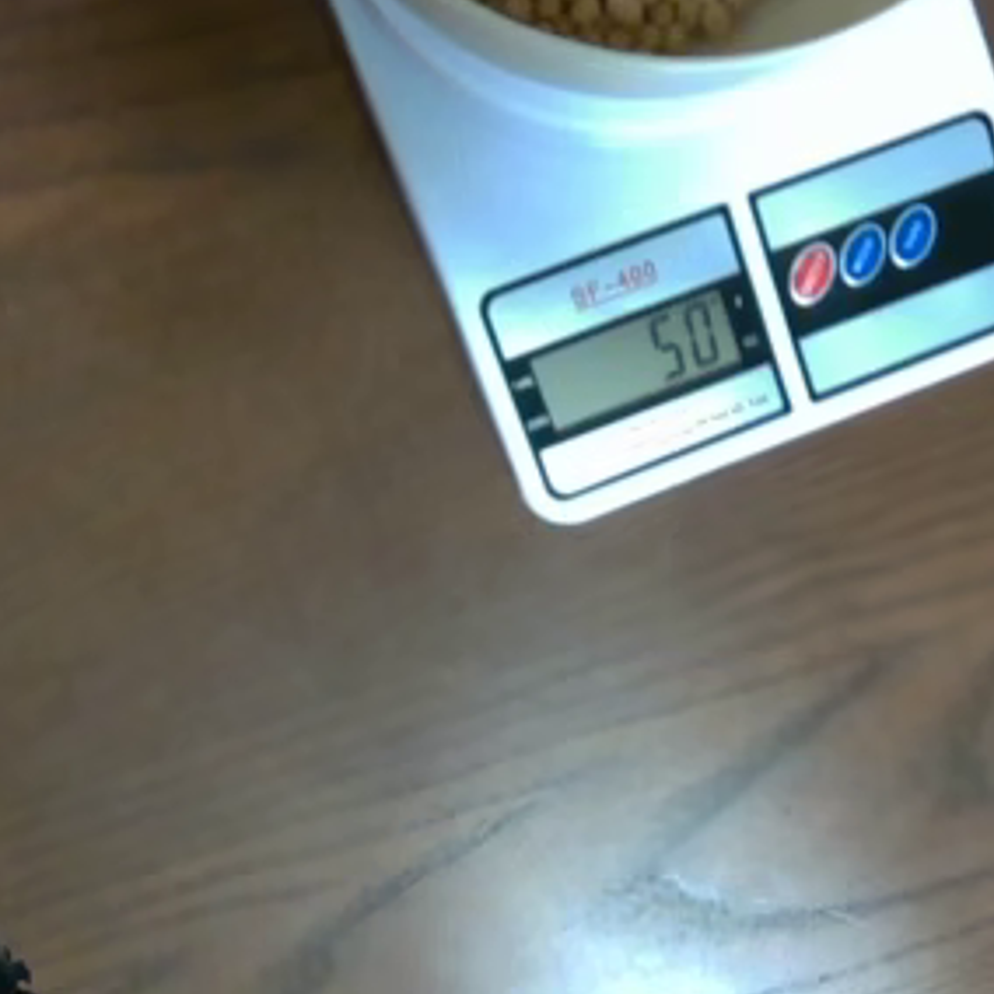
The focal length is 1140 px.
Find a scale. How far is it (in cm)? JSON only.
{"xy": [733, 253], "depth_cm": 28.5}
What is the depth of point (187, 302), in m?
0.29
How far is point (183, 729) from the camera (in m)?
0.30
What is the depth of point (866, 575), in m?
0.32
